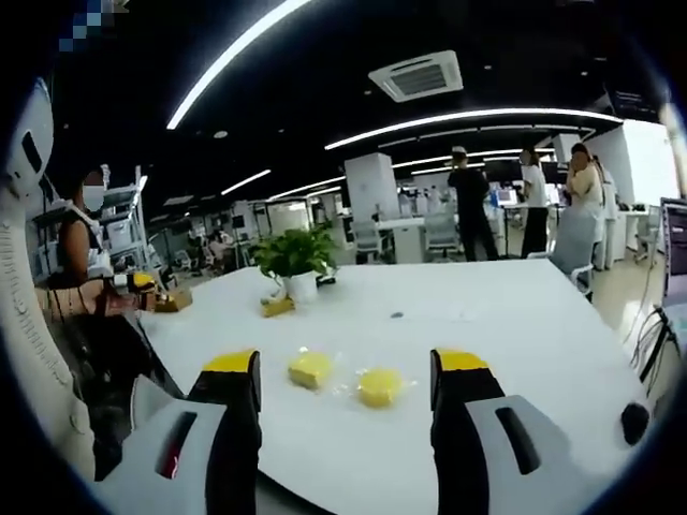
How far does the rounder block at (x=379, y=387) sit from the potted plant at (x=294, y=258)? (Unit: centimeters) Leave out the unit.

60.5

How far does the spot at (x=222, y=321) sit from the squarish block at (x=309, y=370)? (Unit: centimeters) Leave out the unit.

62.6

How far does the spot at (x=469, y=92) sit from the white bench at (x=515, y=321)? (Unit: centimeters) Leave out the unit.

372.5

How far does the spot at (x=446, y=170) sit from the spot at (x=433, y=288)? (Unit: centimeters) Leave out the unit.

570.1

How far does the spot at (x=494, y=176) sit from the spot at (x=438, y=108)? (Unit: centimeters) Leave out the unit.

163.4

Depth-wise, which is further back, the rounder block at (x=379, y=387) or the squarish block at (x=309, y=370)?

squarish block

Find the distance between the white bench at (x=515, y=321) and the camera. (Unit: centimeters) Leave out the unit.

49.5

